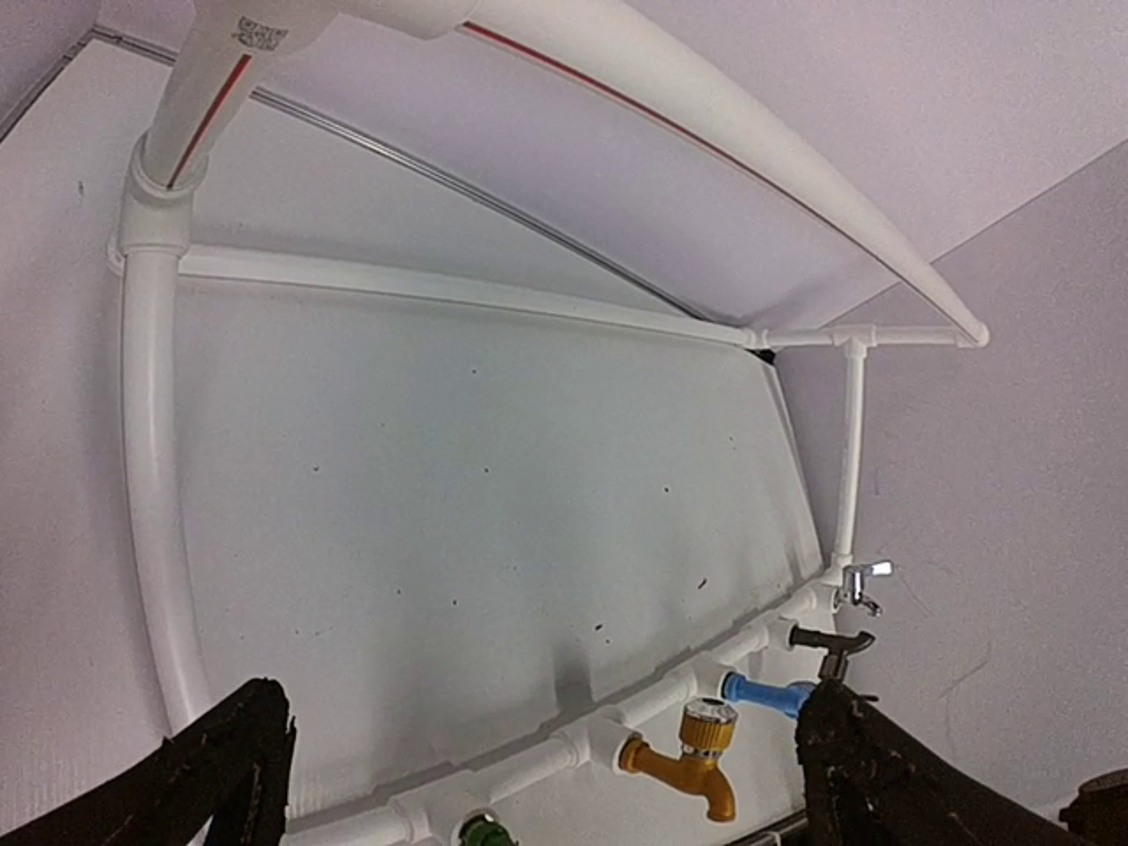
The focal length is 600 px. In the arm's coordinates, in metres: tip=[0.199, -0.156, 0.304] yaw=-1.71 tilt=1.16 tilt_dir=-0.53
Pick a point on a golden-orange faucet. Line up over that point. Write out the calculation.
Golden-orange faucet: at (695, 774)
Where the gripper would land: (211, 708)
Offset right in the picture ≈ 0.291 m
Offset up in the picture ≈ -0.027 m
Picture right, in the arm's axes = (cos(yaw), sin(yaw)) = (cos(-1.71), sin(-1.71)) = (-0.139, -0.990)
Picture up, in the arm's axes = (-sin(yaw), cos(yaw)) = (0.990, -0.139)
Move = offset right · picture right + offset up · picture up = 0.291 · (-0.139, -0.990) + (-0.027) · (0.990, -0.139) = (-0.067, -0.284) m
Target = tip + move = (0.199, -0.156) + (-0.067, -0.284) = (0.132, -0.440) m
Length of the move = √((-0.067)² + (-0.284)²) = 0.292 m
Already lined up (within 0.02 m)? 0.292 ≥ 0.02, so no
